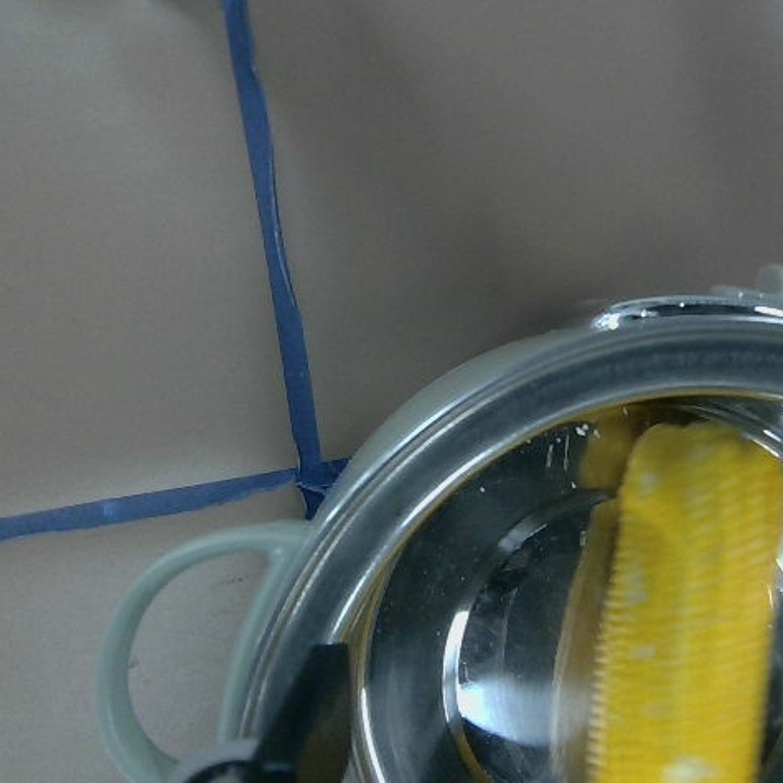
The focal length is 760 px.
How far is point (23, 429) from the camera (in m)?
0.296
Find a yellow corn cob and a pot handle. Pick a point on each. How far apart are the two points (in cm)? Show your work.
Yellow corn cob: pixel (686, 625), depth ≈ 23.1 cm
Pot handle: pixel (140, 759), depth ≈ 18.4 cm
Gap in the image plane ≈ 14.4 cm
Depth gap = 23.1 - 18.4 = 4.7 cm
Straight-line distance = sqrt(gap in the image plane^2 + depth gap^2) = sqrt(14.4^2 + 4.7^2) = 15.1 cm
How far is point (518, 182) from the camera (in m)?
0.317
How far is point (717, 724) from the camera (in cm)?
23.0
